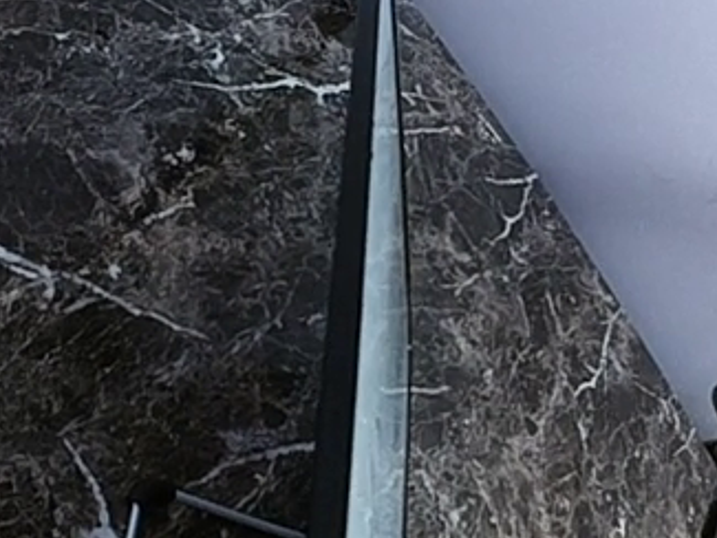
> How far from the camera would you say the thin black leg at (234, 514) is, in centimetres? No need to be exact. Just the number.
36
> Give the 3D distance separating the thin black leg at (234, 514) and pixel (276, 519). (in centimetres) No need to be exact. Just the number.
3
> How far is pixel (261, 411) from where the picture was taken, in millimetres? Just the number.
407
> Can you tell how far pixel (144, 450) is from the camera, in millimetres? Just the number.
347
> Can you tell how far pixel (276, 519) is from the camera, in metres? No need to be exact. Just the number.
0.38
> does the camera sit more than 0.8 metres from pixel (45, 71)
no
